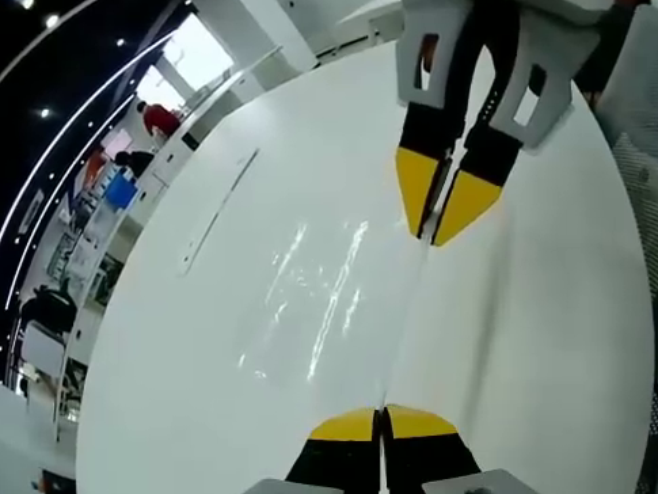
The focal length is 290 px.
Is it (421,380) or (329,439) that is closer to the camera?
(329,439)

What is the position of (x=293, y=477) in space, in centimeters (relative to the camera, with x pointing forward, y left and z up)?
(5.8, 1.2, -6.1)

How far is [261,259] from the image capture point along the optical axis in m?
0.339

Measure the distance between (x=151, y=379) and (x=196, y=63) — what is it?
5987mm

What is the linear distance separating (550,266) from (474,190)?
0.108m

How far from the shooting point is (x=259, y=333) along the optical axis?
0.897 feet

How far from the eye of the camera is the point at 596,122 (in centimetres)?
18.9

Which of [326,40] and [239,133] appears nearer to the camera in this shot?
[239,133]

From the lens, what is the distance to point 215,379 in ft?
0.898

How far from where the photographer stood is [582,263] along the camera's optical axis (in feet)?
0.467

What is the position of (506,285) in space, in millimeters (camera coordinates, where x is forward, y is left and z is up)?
(170, -123, -25)

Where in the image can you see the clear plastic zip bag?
(319, 293)

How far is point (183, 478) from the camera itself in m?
0.220

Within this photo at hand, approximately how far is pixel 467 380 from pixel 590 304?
0.332 ft

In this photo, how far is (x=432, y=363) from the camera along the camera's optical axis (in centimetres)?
17.0

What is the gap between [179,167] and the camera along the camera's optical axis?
2.334 m

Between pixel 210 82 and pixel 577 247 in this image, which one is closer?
pixel 577 247

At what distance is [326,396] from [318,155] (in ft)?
1.093
